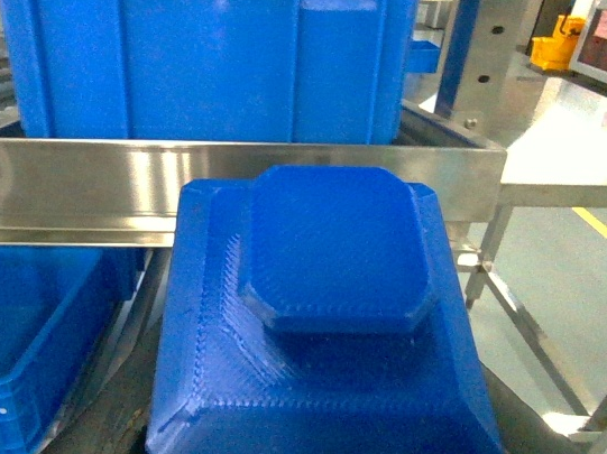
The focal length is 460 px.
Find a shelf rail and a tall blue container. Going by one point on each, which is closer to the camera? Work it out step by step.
Shelf rail: at (58, 186), depth ≈ 37.8 cm
Tall blue container: at (215, 35), depth ≈ 34.2 cm
Compare the depths: 34.2 < 37.8
Answer: tall blue container
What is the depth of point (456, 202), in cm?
39.8
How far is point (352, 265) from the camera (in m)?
0.062
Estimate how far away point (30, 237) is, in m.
0.403
